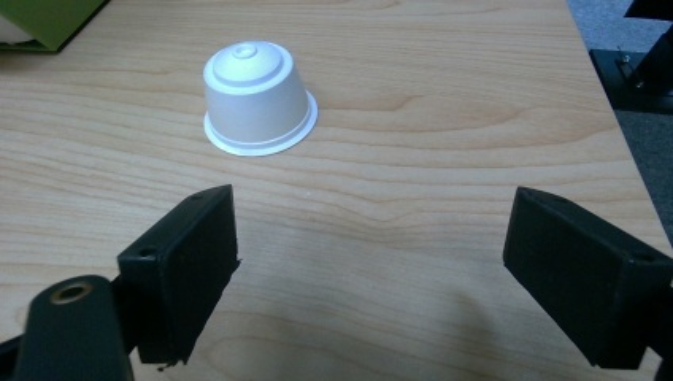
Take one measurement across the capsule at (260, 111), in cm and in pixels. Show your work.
Real size ~ 4.6 cm
Opposite edges: (260, 42), (260, 154)
Size in the image = 154 - 42 = 112 px
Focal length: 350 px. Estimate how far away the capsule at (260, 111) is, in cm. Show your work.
Depth = focal length * real size / size in the image = 350 * 4.6 / 112 = 14.4 cm
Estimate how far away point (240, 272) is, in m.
0.119
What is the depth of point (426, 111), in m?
0.164
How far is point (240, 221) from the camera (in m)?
0.131
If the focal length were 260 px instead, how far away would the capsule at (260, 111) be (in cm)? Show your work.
Depth = focal length * real size / size in the image = 260 * 4.6 / 112 = 10.7 cm
